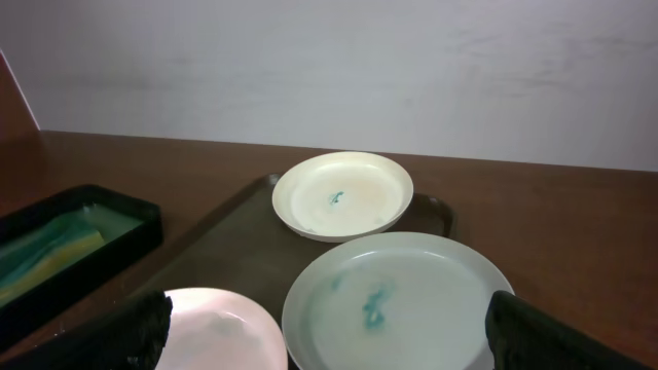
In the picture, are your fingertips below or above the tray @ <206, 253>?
In the picture, the fingertips are below the tray @ <206, 253>.
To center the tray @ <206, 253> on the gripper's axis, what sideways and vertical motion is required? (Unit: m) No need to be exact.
In the gripper's own frame, pointing the fingers straight at the tray @ <206, 253> calls for a shift of 0.14 m left and 0.17 m down.
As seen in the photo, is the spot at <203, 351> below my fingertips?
Yes.
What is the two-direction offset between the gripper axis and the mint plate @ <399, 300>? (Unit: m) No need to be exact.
The sideways and vertical offset from the gripper's axis to the mint plate @ <399, 300> is 0.07 m right and 0.16 m down.
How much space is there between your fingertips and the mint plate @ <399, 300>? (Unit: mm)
The fingertips are 240 mm from the mint plate @ <399, 300>.
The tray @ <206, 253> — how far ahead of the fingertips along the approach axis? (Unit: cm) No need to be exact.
Approx. 25 cm.
